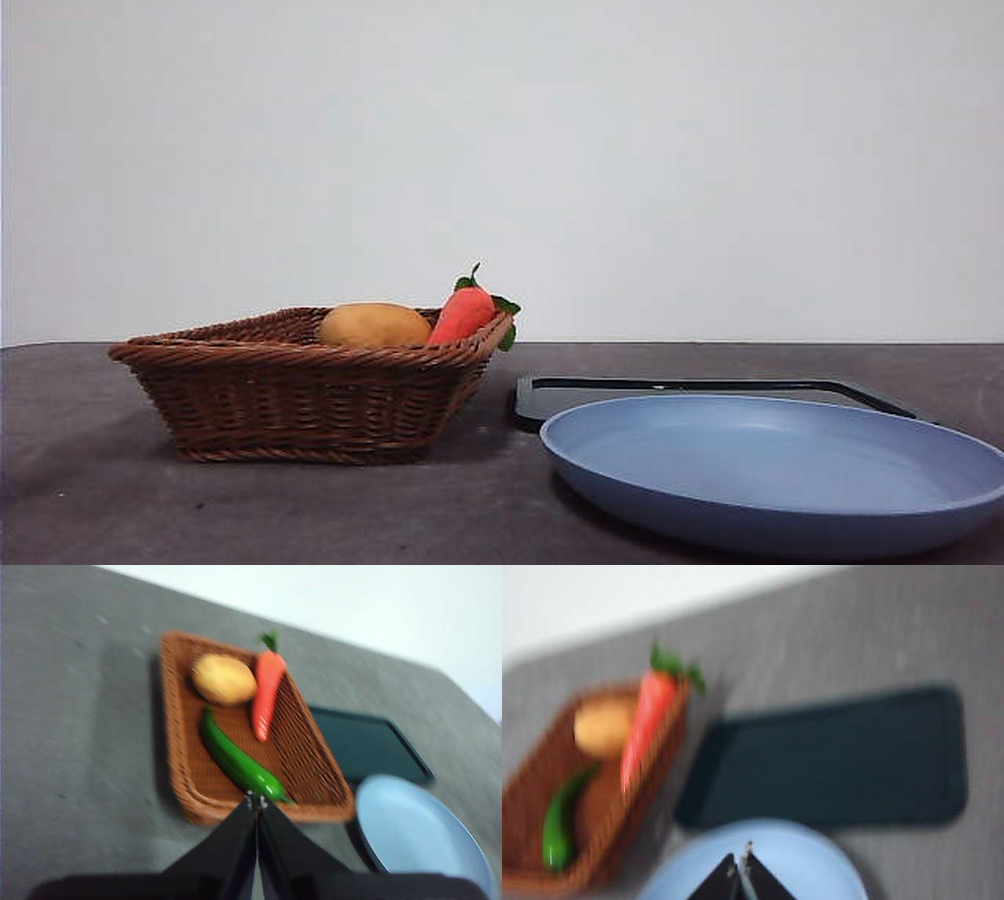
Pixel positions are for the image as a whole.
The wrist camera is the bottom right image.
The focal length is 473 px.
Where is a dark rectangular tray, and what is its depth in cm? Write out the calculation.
Position in the image: (837, 760)
Edge pixels: (694, 760), (965, 754)
Apparent size = sqrt((965 - 694)^2 + (760 - 754)^2) = 271 px
True size ≈ 27.0 cm
Distance from the camera = focal length * true size / apparent size = 473 * 27.0 / 271 = 47.1 cm
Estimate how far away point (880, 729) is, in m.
0.445
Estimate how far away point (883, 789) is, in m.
0.401
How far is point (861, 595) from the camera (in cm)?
61.6
